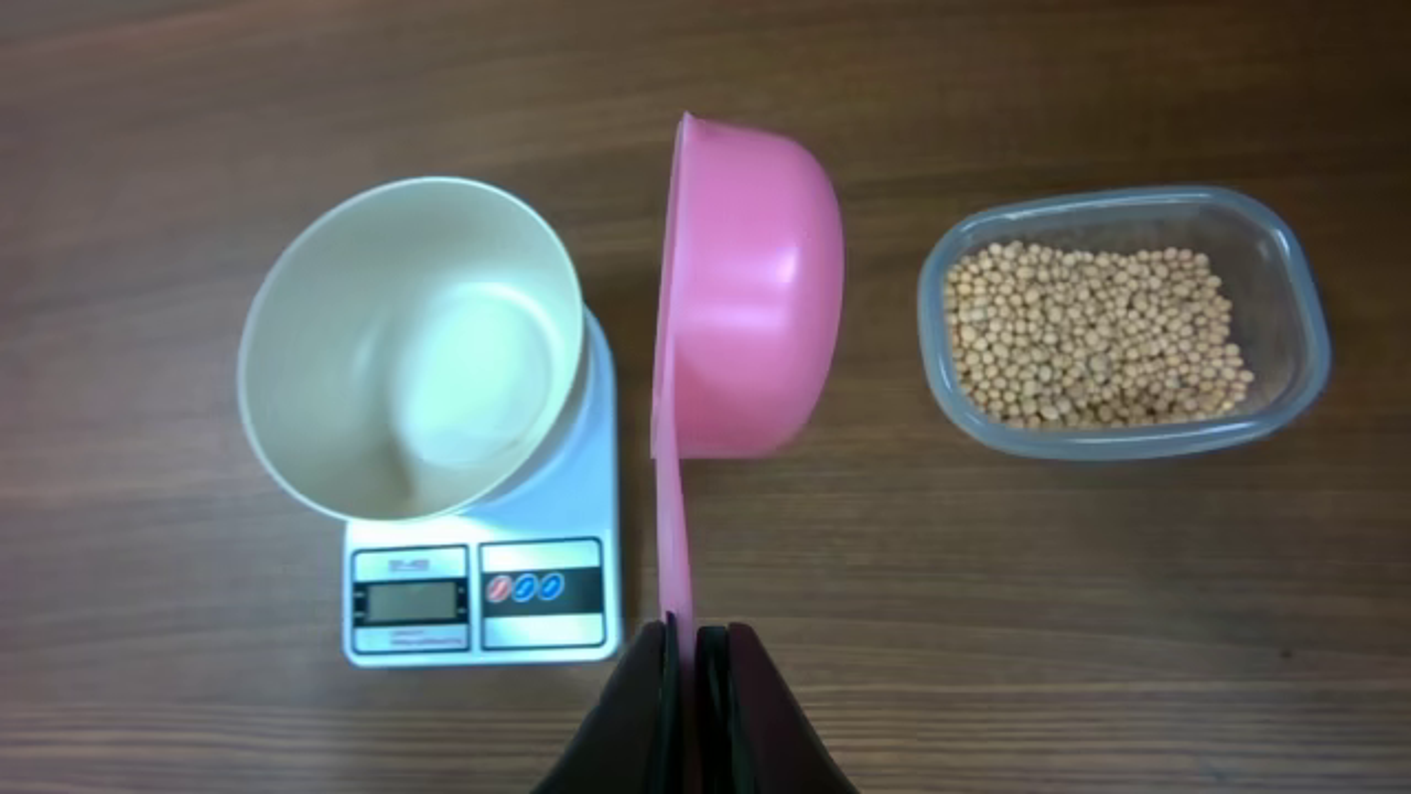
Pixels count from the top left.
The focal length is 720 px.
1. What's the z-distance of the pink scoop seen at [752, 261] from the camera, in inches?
4.8 inches
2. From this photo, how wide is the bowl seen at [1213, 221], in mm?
163 millimetres
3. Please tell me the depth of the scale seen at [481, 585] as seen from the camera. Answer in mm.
376 millimetres
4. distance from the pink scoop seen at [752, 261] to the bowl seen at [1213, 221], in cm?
31.0 centimetres
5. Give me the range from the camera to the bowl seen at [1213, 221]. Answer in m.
0.324 metres
